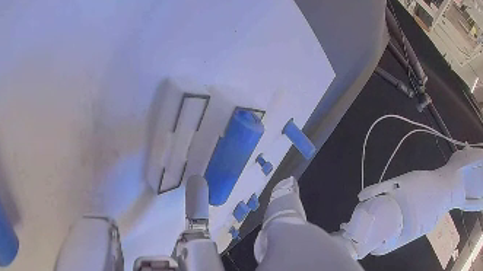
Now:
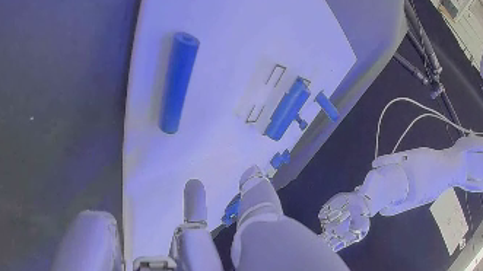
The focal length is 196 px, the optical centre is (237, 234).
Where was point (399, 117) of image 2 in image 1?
[385, 137]
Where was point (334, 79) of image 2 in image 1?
[309, 103]
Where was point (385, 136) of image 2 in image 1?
[372, 162]
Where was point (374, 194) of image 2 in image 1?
[362, 235]
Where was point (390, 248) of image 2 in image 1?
out of view
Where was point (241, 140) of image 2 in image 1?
[172, 208]
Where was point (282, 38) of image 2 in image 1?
[195, 47]
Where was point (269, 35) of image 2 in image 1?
[160, 45]
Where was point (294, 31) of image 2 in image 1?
[219, 31]
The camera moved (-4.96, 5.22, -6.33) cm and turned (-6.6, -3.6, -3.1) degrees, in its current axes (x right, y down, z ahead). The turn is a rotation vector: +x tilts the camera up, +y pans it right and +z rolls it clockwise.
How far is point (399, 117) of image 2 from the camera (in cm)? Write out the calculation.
Match in image 1: (385, 137)
Lens distortion: too large to triangulate
Estimated depth ~ 54.7 cm
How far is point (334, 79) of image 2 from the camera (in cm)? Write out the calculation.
Match in image 1: (309, 103)
Lens distortion: too large to triangulate
Estimated depth ~ 27.5 cm
